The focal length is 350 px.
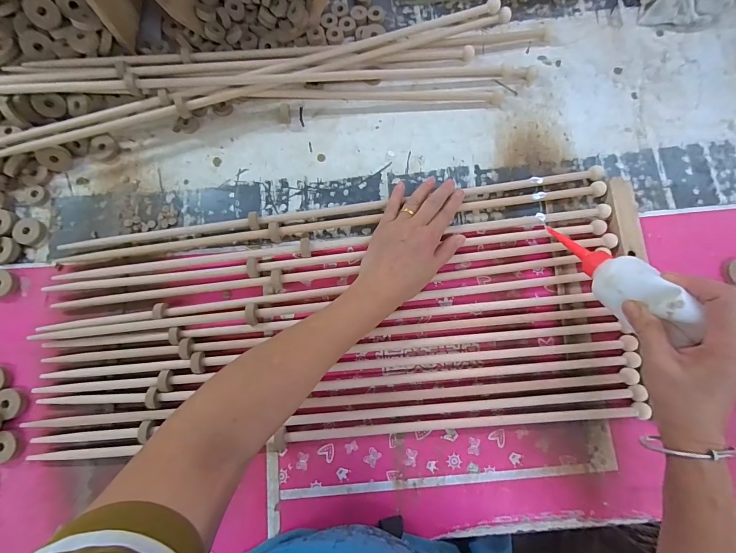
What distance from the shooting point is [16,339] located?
0.425 metres

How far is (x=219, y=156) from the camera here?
0.481m

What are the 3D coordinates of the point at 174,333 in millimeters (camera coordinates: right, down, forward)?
(-230, 67, 415)

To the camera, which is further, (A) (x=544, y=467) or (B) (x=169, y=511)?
(A) (x=544, y=467)

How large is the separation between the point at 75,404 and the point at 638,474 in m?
0.661

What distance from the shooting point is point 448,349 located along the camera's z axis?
0.430m

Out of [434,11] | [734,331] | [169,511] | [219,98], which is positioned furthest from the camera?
[434,11]

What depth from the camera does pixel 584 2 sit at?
517mm

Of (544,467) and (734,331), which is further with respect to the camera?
(544,467)

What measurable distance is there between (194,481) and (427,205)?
1.149ft

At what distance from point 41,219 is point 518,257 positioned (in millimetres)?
623

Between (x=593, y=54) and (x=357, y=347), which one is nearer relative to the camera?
(x=357, y=347)

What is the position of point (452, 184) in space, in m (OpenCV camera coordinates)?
(0.110, -0.120, 0.458)

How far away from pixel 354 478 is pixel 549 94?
56.4 cm

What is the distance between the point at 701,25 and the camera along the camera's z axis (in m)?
0.497

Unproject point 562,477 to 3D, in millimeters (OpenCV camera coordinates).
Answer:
(221, 229, 400)

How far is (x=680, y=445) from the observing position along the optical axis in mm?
300

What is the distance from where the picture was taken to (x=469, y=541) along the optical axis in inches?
15.92

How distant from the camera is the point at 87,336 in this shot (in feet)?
1.397

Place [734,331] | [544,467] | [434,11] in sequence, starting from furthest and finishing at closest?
[434,11] > [544,467] > [734,331]

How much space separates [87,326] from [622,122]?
74.6cm

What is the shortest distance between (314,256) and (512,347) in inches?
10.63

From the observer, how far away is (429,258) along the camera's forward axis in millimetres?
408
